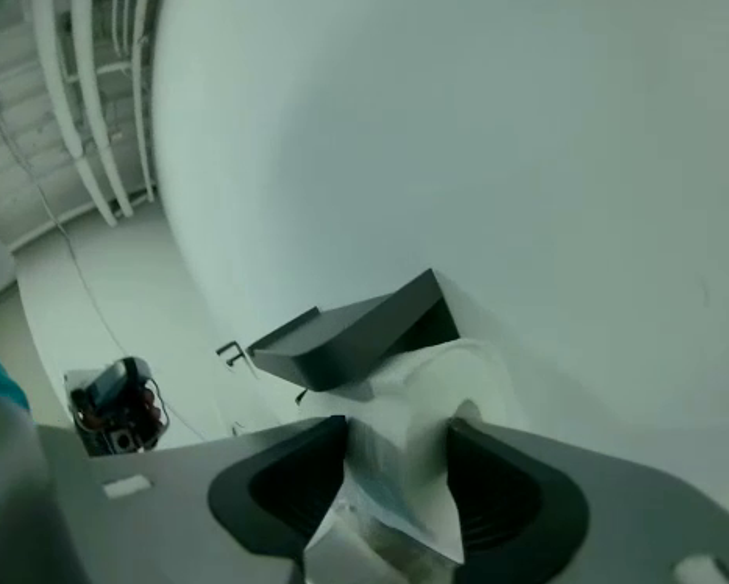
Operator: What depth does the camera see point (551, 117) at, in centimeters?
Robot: Close to 7.0 cm.
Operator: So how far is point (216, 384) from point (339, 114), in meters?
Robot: Estimated: 2.167 m.
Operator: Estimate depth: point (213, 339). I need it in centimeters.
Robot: 181.6 cm or so.
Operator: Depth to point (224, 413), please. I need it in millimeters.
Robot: It's about 1318 mm away.
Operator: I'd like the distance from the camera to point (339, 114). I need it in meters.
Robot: About 0.149 m from the camera.
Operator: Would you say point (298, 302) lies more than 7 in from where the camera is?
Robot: Yes.
